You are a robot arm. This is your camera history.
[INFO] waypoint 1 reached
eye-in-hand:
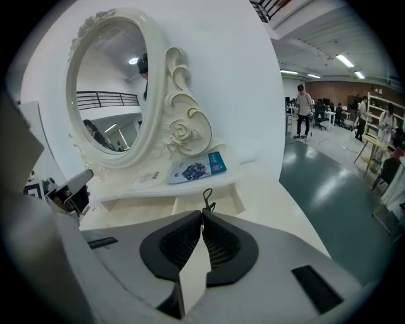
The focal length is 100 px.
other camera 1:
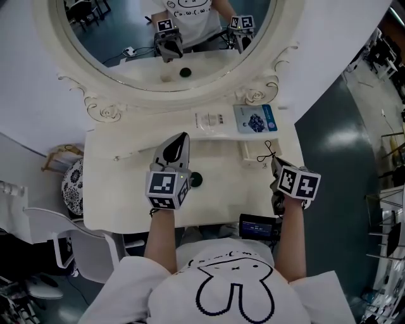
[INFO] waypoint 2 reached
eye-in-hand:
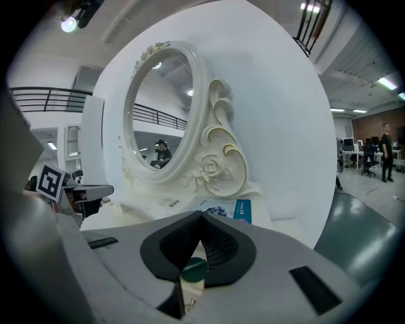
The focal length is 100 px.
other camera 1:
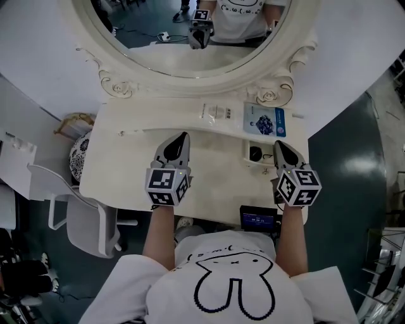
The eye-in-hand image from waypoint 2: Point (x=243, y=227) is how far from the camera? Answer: approximately 6.7 cm
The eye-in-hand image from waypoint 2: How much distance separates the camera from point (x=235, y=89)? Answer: approximately 22.1 cm
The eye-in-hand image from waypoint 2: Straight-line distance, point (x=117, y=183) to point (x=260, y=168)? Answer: approximately 96.6 cm
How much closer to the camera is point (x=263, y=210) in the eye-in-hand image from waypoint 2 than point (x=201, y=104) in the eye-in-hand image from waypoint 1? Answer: 9.5 cm
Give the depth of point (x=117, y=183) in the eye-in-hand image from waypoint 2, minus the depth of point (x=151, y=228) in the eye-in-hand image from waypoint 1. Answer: 57.0 cm
